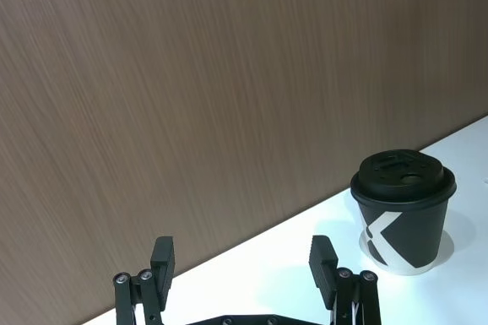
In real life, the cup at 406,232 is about 123 millimeters long.
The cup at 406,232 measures 83 millimeters across.
